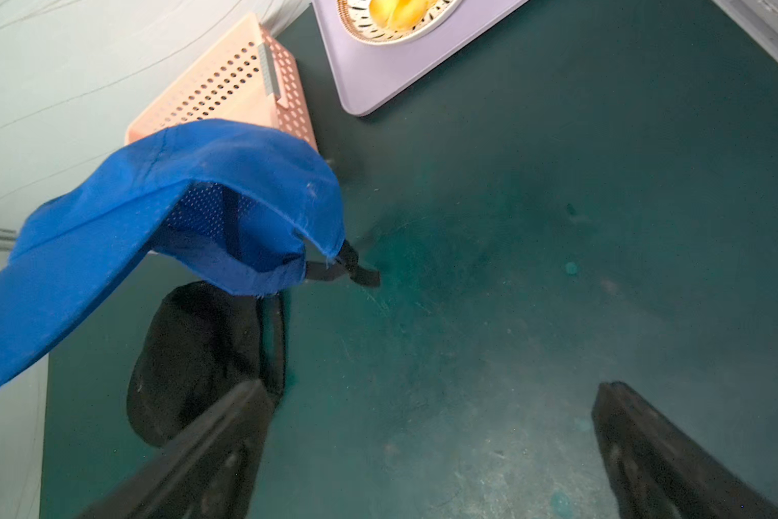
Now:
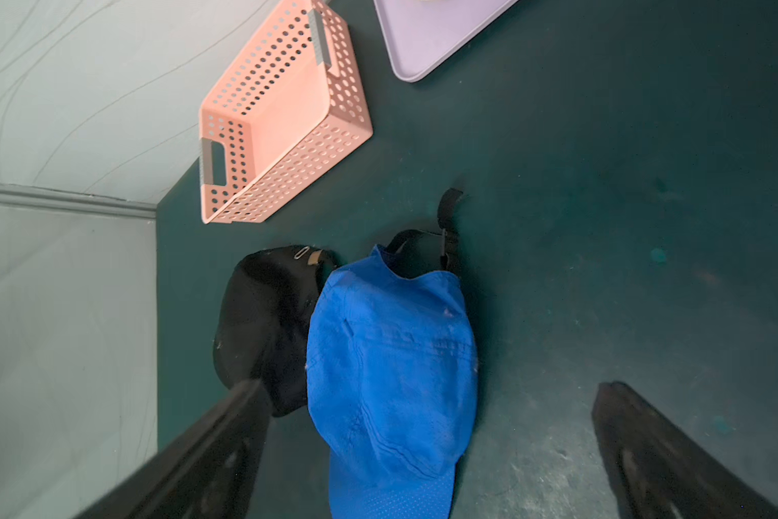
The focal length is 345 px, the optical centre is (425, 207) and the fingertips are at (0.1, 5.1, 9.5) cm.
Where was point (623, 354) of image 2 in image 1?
[547, 356]
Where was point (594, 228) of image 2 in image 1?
[521, 247]
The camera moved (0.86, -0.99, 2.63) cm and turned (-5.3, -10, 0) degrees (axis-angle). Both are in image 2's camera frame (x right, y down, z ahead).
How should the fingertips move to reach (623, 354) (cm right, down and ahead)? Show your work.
In image 1: (547, 356)
Lens distortion: small, but non-square pixels can throw off triangulation
Depth ≈ 25.4 cm
Right of the camera ≈ 14.6 cm
Down from the camera ≈ 10.2 cm
From the fingertips = (right, down, depth) - fingertips = (14.6, 10.2, 25.4) - (0.1, 5.1, 9.5) = (14.5, 5.1, 15.9) cm
Would closing now pinch that exact spot? no
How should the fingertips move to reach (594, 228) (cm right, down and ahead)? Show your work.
In image 1: (521, 247)
Lens distortion: small, but non-square pixels can throw off triangulation
Depth ≈ 27.9 cm
Right of the camera = (x - centre x) * depth / focal length = (594 - 425) * 27.9 / 345 = 13.7 cm
Down from the camera = (y - centre y) * depth / focal length = (228 - 207) * 27.9 / 345 = 1.7 cm
From the fingertips = (right, down, depth) - fingertips = (13.7, 1.7, 27.9) - (0.1, 5.1, 9.5) = (13.6, -3.4, 18.4) cm
Would closing now pinch that exact spot? no
